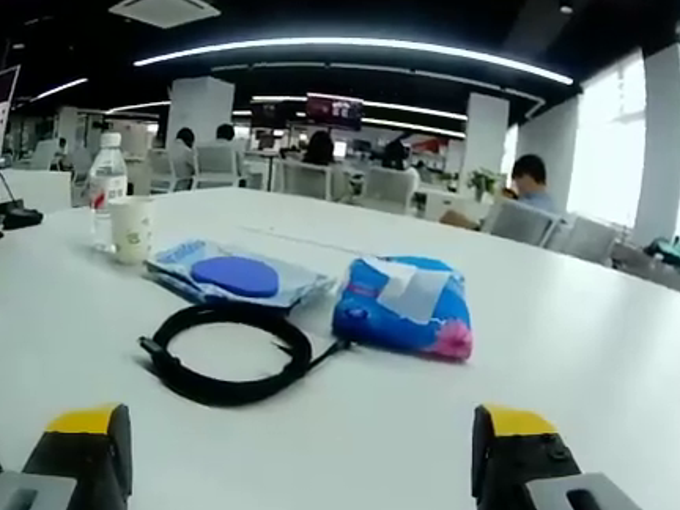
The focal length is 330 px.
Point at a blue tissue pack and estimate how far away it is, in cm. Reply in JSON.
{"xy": [402, 303], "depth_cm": 28.7}
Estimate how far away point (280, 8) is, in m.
3.36
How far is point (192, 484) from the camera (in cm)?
14.3
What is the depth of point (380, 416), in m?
0.21
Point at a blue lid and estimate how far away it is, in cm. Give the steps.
Pixel: (241, 276)
Edge pixels: (192, 277), (277, 277)
Size in pixels = 277 - 192 = 85 px
Real size: about 10.0 cm
Depth = focal length * real size / size in pixels = 330 * 10.0 / 85 = 38.8 cm
